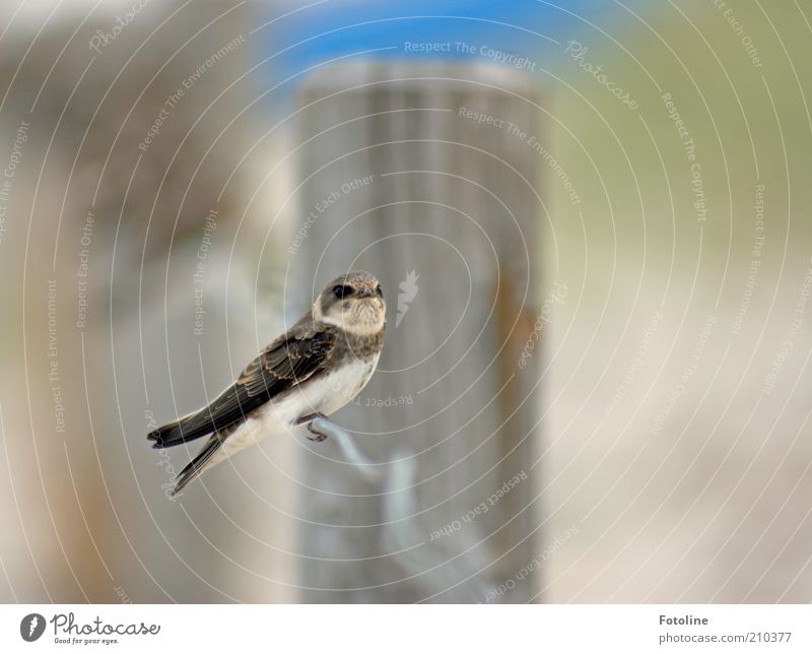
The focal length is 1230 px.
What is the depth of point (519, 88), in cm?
50.7
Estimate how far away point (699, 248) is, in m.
0.525
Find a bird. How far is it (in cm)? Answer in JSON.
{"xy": [291, 376], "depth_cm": 49.2}
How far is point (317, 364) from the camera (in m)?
0.490
